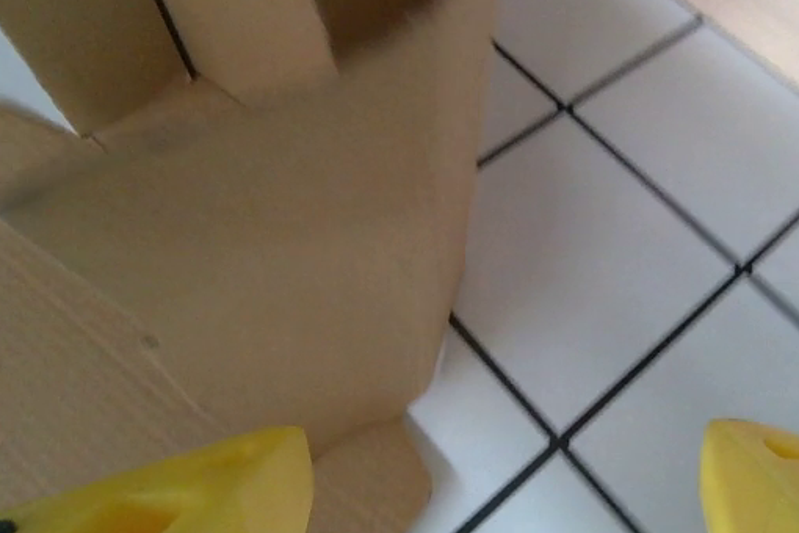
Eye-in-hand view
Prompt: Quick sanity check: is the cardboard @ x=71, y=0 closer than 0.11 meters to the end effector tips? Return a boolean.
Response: False

